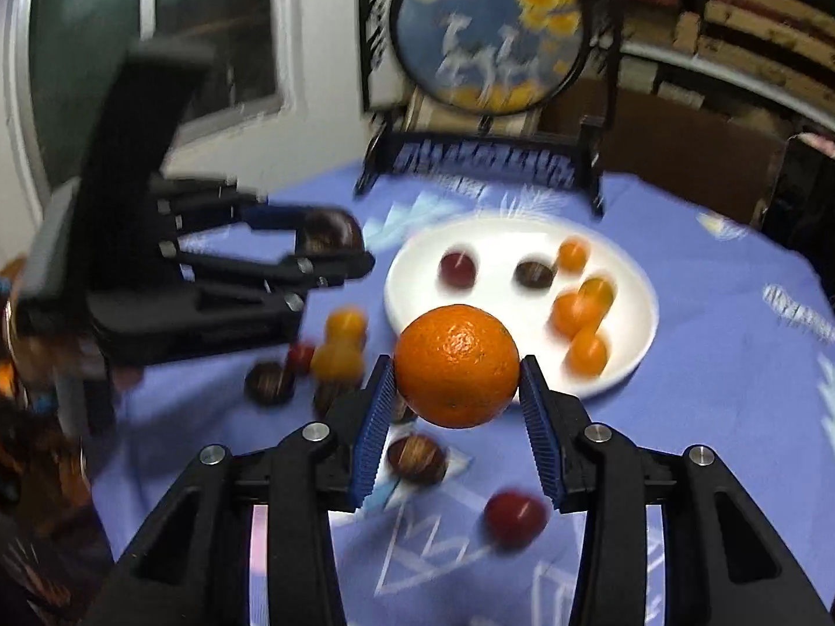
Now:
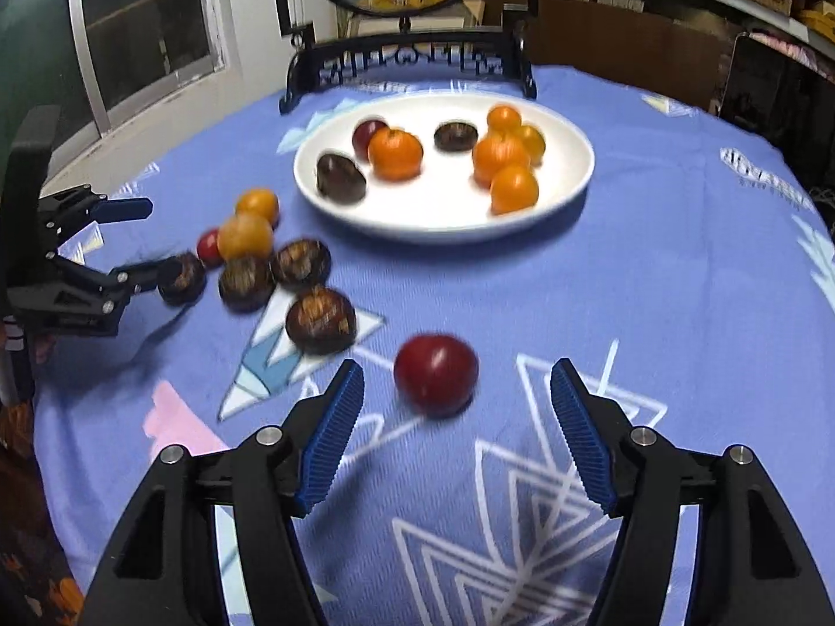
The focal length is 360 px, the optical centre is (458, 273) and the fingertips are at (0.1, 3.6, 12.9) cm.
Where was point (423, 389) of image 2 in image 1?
[506, 529]
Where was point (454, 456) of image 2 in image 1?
[519, 574]
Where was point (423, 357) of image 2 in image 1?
[511, 510]
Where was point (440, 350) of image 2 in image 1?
[524, 505]
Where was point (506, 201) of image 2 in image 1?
[580, 365]
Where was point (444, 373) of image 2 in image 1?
[524, 521]
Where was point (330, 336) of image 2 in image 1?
[428, 475]
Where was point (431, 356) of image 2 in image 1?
[517, 510]
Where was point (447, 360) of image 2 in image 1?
[528, 512]
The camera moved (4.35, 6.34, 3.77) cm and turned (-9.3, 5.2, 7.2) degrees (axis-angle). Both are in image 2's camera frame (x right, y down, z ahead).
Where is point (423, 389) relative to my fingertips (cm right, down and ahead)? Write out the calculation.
Match in image 1: (506, 529)
Lens distortion: too large to triangulate
Depth by eye ≈ 14.5 cm
Right of the camera ≈ -1.5 cm
Down from the camera ≈ 4.8 cm
Offset = (right, down, depth) - fingertips = (-1.5, 4.8, 14.5) - (0.1, 3.6, 12.9) = (-1.6, 1.2, 1.6) cm
Between the fingers? maybe
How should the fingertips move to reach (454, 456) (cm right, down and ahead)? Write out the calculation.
Match in image 1: (519, 574)
Lens distortion: too large to triangulate
Depth by eye ≈ 14.8 cm
Right of the camera ≈ -0.2 cm
Down from the camera ≈ 8.3 cm
Offset = (right, down, depth) - fingertips = (-0.2, 8.3, 14.8) - (0.1, 3.6, 12.9) = (-0.3, 4.7, 1.9) cm
Between the fingers? no
